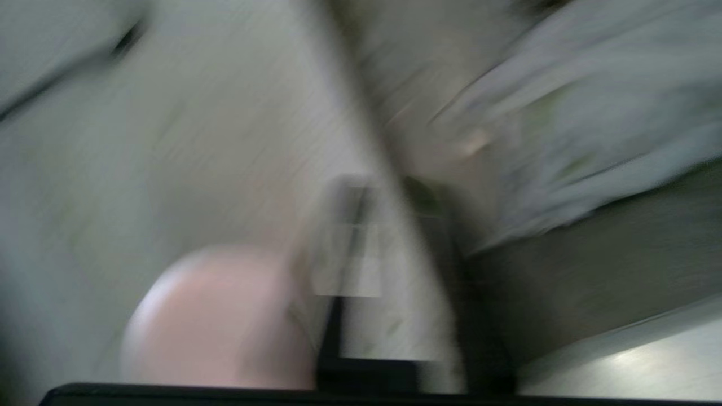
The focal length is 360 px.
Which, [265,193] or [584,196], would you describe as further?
[584,196]

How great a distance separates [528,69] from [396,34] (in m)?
0.164

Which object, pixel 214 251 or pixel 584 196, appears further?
pixel 584 196

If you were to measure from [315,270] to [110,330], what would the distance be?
0.169 metres

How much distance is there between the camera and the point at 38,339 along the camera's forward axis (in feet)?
0.909

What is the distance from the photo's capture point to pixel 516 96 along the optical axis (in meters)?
0.422

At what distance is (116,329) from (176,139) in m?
0.155

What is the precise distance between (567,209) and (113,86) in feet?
1.525

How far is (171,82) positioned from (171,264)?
13.3 cm

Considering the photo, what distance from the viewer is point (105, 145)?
0.265 metres

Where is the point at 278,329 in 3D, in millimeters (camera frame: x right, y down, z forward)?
(-62, 94, 269)

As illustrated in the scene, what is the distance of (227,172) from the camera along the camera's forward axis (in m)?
0.263

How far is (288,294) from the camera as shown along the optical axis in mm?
267

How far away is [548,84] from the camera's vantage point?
0.417m

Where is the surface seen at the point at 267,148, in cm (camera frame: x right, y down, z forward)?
(-6.8, -3.9, 26.1)

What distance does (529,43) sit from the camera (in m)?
0.426

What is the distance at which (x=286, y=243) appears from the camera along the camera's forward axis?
261mm

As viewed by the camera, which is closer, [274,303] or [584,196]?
[274,303]

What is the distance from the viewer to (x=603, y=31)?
407 millimetres

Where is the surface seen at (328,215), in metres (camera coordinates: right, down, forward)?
(-0.025, 0.009, 0.259)

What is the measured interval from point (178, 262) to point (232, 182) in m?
0.074
